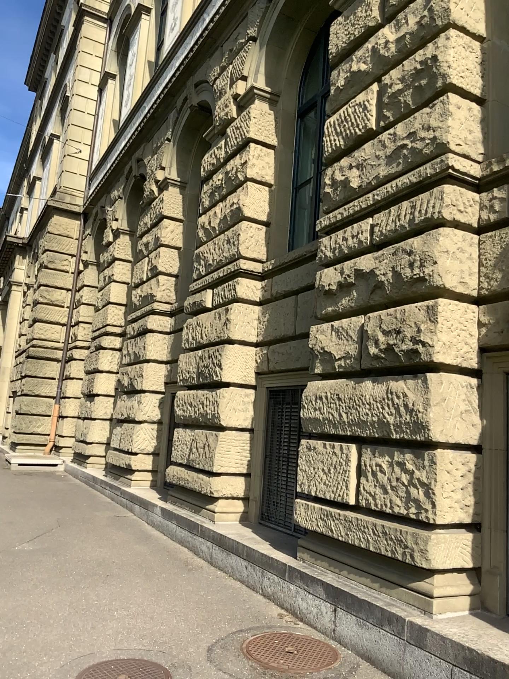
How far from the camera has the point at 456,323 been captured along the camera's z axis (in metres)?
3.84

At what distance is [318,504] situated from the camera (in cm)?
455

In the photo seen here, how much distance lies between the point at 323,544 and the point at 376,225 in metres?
2.56

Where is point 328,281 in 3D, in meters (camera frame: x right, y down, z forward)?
(0.66, -0.44, 4.92)

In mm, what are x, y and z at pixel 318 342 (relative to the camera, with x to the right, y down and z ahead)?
(555, 86, 4852)

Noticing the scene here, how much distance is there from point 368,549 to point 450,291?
6.22 ft

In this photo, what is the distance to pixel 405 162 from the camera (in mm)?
4379

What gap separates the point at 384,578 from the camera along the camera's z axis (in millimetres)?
3838

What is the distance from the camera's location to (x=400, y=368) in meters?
4.05

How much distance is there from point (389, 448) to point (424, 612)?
1042mm

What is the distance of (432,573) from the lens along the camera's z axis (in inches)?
141

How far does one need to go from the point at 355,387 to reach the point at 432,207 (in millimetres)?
1443

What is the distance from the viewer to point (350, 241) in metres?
4.80

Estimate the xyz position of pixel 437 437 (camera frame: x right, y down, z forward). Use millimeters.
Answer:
(1204, 690, 3699)

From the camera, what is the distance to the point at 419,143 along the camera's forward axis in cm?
430

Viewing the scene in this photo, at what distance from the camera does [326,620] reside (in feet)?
13.6

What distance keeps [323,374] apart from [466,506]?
158cm
